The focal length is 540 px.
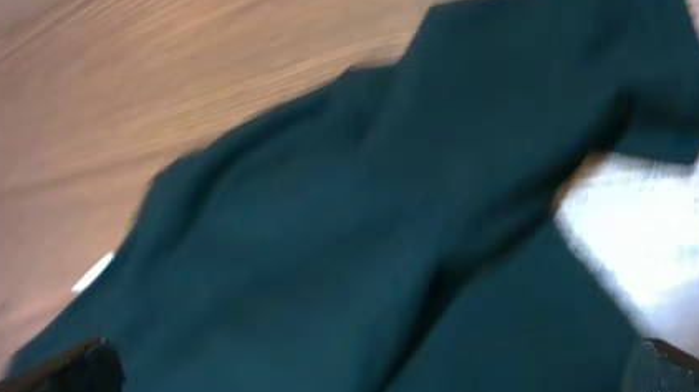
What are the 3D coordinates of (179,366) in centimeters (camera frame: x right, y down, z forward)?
(-9.4, 9.5, 30.8)

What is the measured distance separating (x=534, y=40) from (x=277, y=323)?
187 millimetres

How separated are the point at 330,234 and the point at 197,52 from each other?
0.551 ft

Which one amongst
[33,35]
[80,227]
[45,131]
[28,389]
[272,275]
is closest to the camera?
[28,389]

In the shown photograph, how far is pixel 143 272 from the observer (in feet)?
1.104

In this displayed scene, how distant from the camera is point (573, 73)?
227 millimetres

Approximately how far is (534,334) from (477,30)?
0.142 m

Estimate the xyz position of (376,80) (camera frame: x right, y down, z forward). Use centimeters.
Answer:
(1.5, -6.1, 27.8)

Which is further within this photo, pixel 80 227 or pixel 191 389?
pixel 80 227

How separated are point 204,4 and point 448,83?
197 millimetres

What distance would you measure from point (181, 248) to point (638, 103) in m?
0.253

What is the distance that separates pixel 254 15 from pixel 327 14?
0.185 ft

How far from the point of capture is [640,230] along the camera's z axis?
204 mm

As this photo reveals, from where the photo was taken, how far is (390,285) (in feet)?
0.827

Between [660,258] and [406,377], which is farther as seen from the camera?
[406,377]

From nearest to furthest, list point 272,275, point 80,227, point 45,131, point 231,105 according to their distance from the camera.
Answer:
point 272,275
point 231,105
point 80,227
point 45,131

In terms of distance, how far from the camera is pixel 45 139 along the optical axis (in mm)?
426

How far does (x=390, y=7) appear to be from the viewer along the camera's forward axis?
28.5 cm

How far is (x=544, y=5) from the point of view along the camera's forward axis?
24.0 cm

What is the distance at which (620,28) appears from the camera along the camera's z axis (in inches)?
8.69

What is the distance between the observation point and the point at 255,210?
299 mm

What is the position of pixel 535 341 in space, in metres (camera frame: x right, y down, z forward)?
(0.075, 0.058, 0.215)

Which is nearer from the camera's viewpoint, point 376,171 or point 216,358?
point 376,171
